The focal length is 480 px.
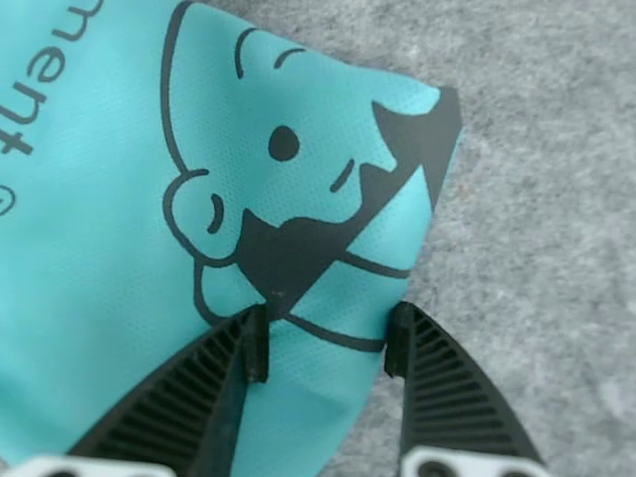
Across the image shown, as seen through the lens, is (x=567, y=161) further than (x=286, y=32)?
No

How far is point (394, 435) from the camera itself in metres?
0.145

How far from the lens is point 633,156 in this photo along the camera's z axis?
0.474 ft

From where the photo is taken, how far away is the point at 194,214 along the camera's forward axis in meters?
0.138

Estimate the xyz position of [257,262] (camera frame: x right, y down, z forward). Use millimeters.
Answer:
(-17, 7, 133)

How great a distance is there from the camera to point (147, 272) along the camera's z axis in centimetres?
13.7

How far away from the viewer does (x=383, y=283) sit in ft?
0.415

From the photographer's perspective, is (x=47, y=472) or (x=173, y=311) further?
(x=173, y=311)

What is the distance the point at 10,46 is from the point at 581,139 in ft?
0.621

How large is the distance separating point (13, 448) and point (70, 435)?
16mm

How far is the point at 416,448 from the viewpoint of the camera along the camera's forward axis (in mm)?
82

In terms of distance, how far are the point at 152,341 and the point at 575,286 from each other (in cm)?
12.2

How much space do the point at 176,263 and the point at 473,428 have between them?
0.089 metres

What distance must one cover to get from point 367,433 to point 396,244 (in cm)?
6.1

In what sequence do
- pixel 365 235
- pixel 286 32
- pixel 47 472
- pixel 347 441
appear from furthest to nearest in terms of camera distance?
pixel 286 32 > pixel 347 441 > pixel 365 235 > pixel 47 472

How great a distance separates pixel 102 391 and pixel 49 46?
114 mm

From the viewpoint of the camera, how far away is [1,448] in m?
0.131

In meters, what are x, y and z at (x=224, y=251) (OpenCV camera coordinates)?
(-0.026, 0.004, 0.135)

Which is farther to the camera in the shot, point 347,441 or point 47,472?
point 347,441

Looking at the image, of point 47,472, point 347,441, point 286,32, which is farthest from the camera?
point 286,32

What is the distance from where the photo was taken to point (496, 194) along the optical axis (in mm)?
152

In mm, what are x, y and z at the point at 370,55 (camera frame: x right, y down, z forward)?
(19, -66, 172)

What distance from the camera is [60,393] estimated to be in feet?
0.436
